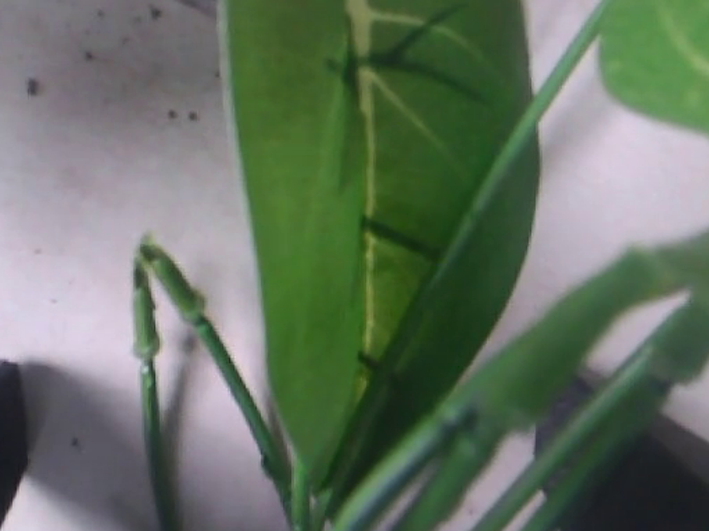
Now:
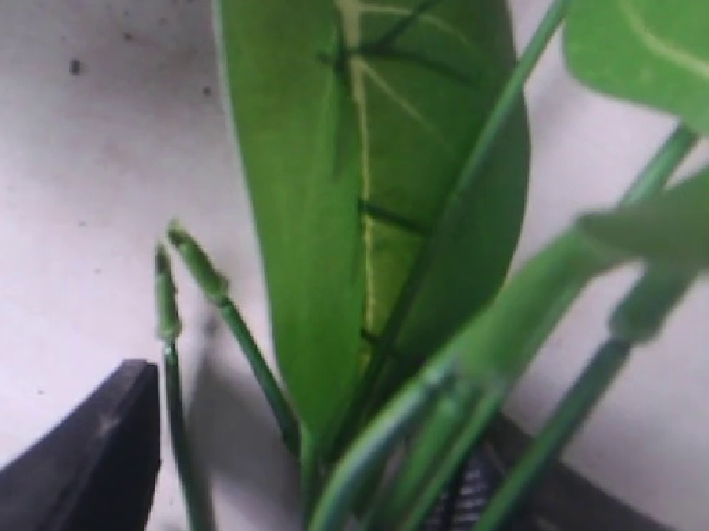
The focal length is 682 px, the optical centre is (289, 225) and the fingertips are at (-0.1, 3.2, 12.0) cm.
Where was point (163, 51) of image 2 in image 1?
[126, 70]
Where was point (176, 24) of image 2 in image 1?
[141, 43]
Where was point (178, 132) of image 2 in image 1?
[142, 153]
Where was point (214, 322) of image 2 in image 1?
[191, 339]
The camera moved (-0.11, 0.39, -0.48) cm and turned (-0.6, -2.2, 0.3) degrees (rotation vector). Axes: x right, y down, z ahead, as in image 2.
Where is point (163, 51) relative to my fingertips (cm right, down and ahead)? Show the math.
In image 1: (126, 70)
Lens distortion: small
Without the rotation = (126, 70) rotated by (0.6, 2.2, -0.3) degrees = (152, 65)
Parallax in y = 65 − 51 = 14 px
Pixels from centre = 65 − 225 = -160 px
Depth = (focal length × move down − pixels from centre × move ahead) ÷ parallax = (682 × 0.39 − (-160) × (-0.48)) ÷ 14 = (265.98 − 76.8) ÷ 14 = 189.18 ÷ 14 = 13.5 cm
Right of the camera = (x − centre x) × depth ÷ focal length = (163 − 289) × 13.5 ÷ 682 = -2.5 cm
Down from the camera = (y − centre y) × depth ÷ focal length = (51 − 225) × 13.5 ÷ 682 = -3.4 cm
Offset = (right, down, depth) − fingertips = (-2.5, -3.4, 13.5) − (-0.1, 3.2, 12.0) = (-2.4, -6.6, 1.5) cm
Between the fingers? no
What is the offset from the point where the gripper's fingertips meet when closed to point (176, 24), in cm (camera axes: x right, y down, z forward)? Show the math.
In image 1: (141, 43)
Lens distortion: small
Without the rotation = (141, 43) rotated by (0.6, 2.2, -0.3) degrees = (167, 37)
Parallax in y = 37 − 24 = 13 px
Pixels from centre = 37 − 225 = -188 px
Depth = (focal length × move down − pixels from centre × move ahead) ÷ parallax = (682 × 0.39 − (-188) × (-0.48)) ÷ 13 = (265.98 − 90.24) ÷ 13 = 175.74 ÷ 13 = 13.5 cm
Right of the camera = (x − centre x) × depth ÷ focal length = (176 − 289) × 13.5 ÷ 682 = -2.2 cm
Down from the camera = (y − centre y) × depth ÷ focal length = (24 − 225) × 13.5 ÷ 682 = -4.0 cm
Offset = (right, down, depth) − fingertips = (-2.2, -4.0, 13.5) − (-0.1, 3.2, 12.0) = (-2.1, -7.2, 1.5) cm
Between the fingers? no
